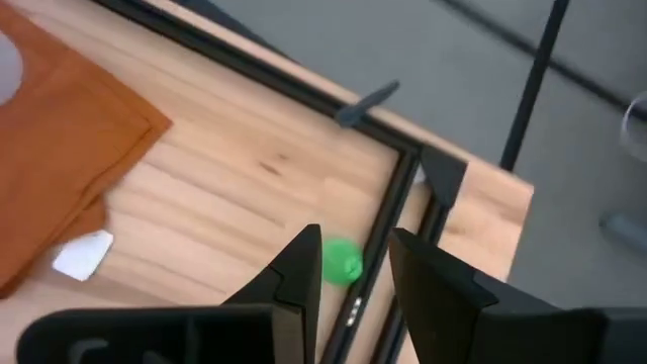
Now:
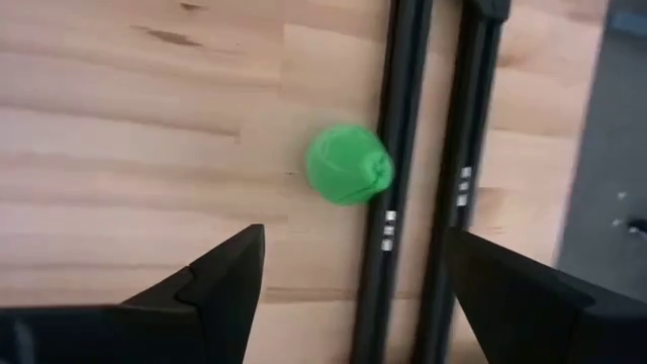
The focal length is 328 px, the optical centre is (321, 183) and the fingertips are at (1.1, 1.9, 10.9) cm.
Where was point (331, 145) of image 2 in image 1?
[332, 247]
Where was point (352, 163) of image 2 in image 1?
[340, 259]
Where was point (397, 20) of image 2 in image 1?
[389, 191]
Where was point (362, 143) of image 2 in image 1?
[349, 250]
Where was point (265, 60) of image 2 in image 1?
[311, 191]
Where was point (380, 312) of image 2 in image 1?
out of view
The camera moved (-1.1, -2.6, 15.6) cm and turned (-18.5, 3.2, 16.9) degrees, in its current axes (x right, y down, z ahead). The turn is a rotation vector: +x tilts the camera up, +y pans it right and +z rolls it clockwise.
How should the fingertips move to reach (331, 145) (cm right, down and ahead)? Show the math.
In image 1: (332, 247)
Lens distortion: small
Without the rotation = (332, 247) rotated by (18.5, -3.2, -16.9) degrees = (316, 138)
Disparity in x = 316 − 331 = -15 px
Pixels from centre = 316 − 321 = -5 px
Depth = (focal length × move right − pixels from centre × move ahead) / disparity = (328 × (-1.1) − (-5) × 15.6) / (-15) = (-360.8 − (-78)) / (-15) = -282.8 / (-15) = 18.9 cm
Right of the camera = (x − centre x) × depth / focal length = (331 − 321) × 18.9 / 328 = 0.6 cm
Down from the camera = (y − centre y) × depth / focal length = (145 − 183) × 18.9 / 328 = -2.2 cm
From the fingertips = (right, down, depth) − fingertips = (0.6, -2.2, 18.9) − (1.1, 1.9, 10.9) = (-0.5, -4.1, 8.0) cm
Would closing now pinch that exact spot? no
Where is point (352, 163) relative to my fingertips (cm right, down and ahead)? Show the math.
In image 1: (340, 259)
Lens distortion: small
Without the rotation = (340, 259) rotated by (18.5, -3.2, -16.9) degrees = (327, 147)
Disparity in x = 327 − 352 = -25 px
Pixels from centre = 327 − 321 = 6 px
Depth = (focal length × move right − pixels from centre × move ahead) / disparity = (328 × (-1.1) − 6 × 15.6) / (-25) = (-360.8 − 93.6) / (-25) = -454.4 / (-25) = 18.2 cm
Right of the camera = (x − centre x) × depth / focal length = (352 − 321) × 18.2 / 328 = 1.7 cm
Down from the camera = (y − centre y) × depth / focal length = (163 − 183) × 18.2 / 328 = -1.1 cm
From the fingertips = (right, down, depth) − fingertips = (1.7, -1.1, 18.2) − (1.1, 1.9, 10.9) = (0.6, -3.0, 7.3) cm
Would closing now pinch that exact spot? no
